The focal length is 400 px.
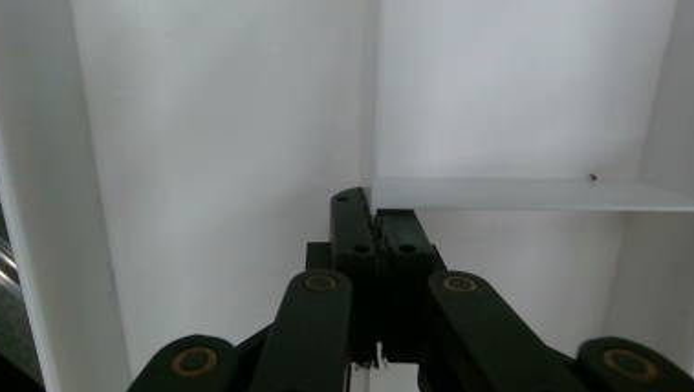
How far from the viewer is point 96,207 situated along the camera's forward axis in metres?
0.174

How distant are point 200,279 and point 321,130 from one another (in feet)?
0.301

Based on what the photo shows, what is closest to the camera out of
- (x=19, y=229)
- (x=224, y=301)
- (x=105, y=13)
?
(x=19, y=229)

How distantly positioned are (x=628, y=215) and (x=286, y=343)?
18.3 cm

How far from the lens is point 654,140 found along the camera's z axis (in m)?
0.173

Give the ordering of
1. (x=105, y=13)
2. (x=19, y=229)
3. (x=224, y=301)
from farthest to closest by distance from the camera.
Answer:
(x=224, y=301)
(x=105, y=13)
(x=19, y=229)

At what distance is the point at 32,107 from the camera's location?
0.130 metres

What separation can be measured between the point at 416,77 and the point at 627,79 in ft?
0.292

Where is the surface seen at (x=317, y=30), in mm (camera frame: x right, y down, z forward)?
(-12, -68, 164)

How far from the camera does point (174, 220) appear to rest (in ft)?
0.594

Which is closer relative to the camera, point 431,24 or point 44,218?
point 44,218

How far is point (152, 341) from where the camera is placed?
19.5 cm

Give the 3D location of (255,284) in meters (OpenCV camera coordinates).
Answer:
(-0.044, 0.043, 0.189)

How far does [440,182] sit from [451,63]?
5.0cm

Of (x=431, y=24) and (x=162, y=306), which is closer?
(x=431, y=24)

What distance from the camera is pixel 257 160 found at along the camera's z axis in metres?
0.175

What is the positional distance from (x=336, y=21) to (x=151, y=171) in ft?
0.342

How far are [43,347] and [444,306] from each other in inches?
5.87

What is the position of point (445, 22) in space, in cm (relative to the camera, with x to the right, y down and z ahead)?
(4.0, -7.0, 16.3)

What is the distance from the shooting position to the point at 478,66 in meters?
0.168

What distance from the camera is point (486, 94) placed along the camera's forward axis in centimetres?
17.0

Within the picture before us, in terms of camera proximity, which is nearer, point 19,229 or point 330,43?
point 19,229

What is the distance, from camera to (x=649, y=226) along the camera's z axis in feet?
0.576
